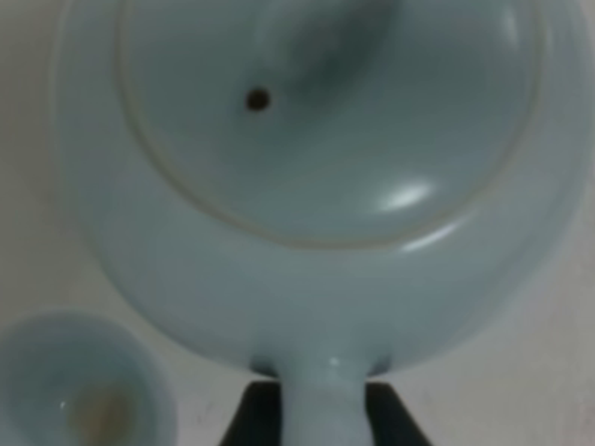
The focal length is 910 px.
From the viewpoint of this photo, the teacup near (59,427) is 25 cm away.
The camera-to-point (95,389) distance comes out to 25 cm.
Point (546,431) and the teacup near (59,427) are 13 cm apart.
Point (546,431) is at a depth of 26 cm.
